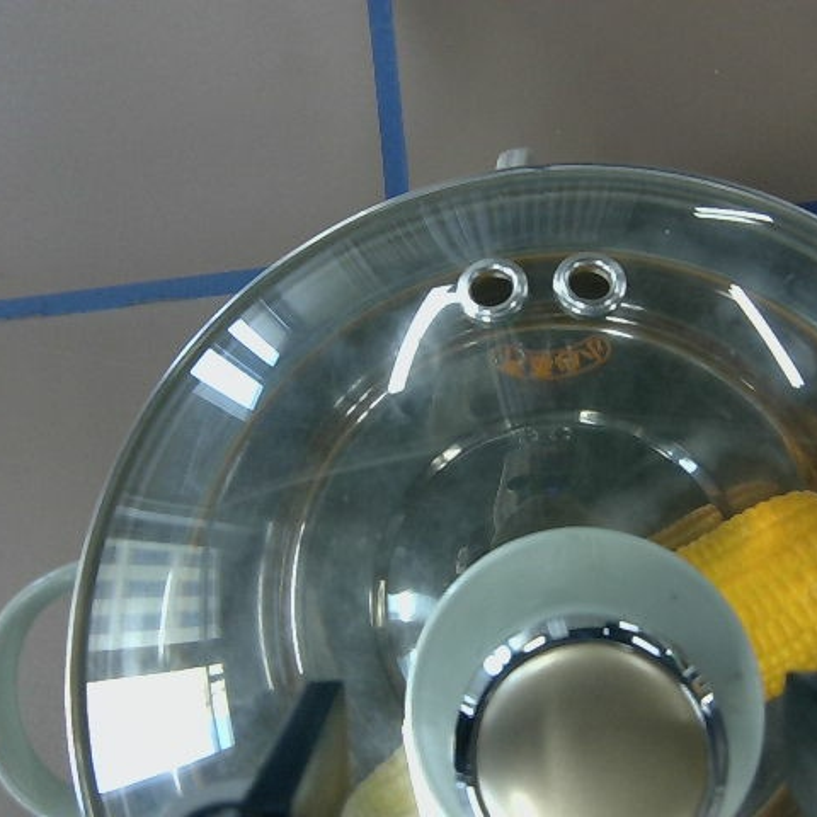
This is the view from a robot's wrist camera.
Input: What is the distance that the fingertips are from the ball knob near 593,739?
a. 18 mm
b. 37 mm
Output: b.
